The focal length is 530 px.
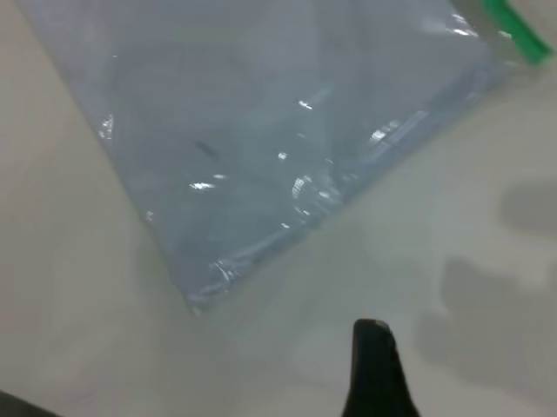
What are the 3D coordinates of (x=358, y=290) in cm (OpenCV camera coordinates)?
(4.3, 3.9, 26.8)

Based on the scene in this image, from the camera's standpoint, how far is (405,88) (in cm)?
26.3

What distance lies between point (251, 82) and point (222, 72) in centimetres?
1.9

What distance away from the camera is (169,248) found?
31.0 centimetres

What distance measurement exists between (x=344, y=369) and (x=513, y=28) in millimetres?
182

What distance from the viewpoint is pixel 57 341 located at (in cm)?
33.8

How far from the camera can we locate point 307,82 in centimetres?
28.2

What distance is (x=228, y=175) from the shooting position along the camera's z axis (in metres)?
0.298

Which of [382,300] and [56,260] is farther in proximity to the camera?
[56,260]

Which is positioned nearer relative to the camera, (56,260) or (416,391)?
(416,391)

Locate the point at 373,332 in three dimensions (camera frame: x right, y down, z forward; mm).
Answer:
(22, 26, 116)

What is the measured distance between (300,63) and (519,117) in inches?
4.39

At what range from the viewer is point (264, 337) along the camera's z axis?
285 mm

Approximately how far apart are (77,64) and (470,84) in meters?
0.236

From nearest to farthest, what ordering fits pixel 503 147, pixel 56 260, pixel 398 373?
pixel 398 373
pixel 503 147
pixel 56 260

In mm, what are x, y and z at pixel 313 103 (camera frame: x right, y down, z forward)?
(21, -58, 281)

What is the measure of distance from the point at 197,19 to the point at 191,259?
13.9 centimetres

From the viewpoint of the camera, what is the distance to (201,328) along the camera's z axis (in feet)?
0.985

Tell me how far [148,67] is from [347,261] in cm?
16.7

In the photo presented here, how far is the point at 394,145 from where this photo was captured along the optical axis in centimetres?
26.4

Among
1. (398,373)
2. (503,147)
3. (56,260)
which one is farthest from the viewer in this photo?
(56,260)

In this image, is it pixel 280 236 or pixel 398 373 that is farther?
pixel 280 236

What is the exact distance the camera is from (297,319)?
0.279m
